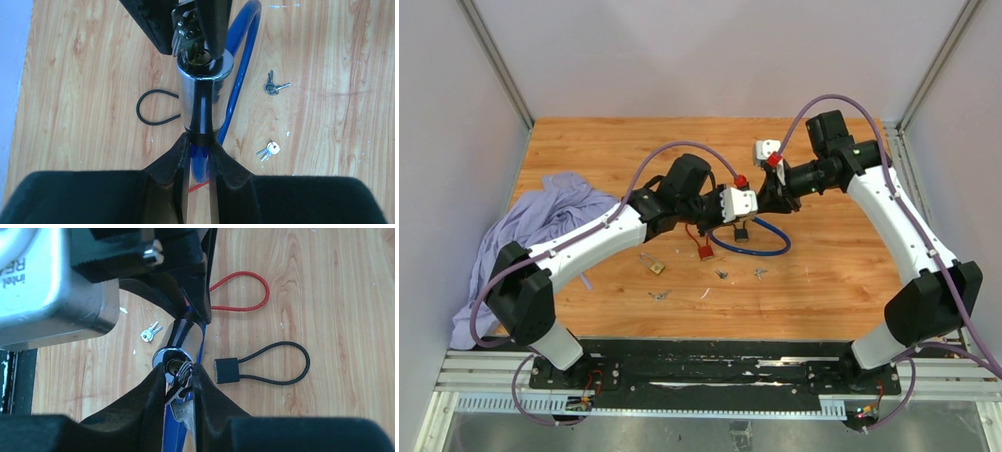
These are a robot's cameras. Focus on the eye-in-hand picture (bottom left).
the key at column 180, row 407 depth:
14.5 centimeters
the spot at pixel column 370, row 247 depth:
42.8 centimeters
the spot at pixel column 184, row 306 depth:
19.8 centimeters
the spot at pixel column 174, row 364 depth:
15.0 centimeters
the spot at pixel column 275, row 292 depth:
40.9 centimeters
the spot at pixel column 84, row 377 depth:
37.5 centimeters
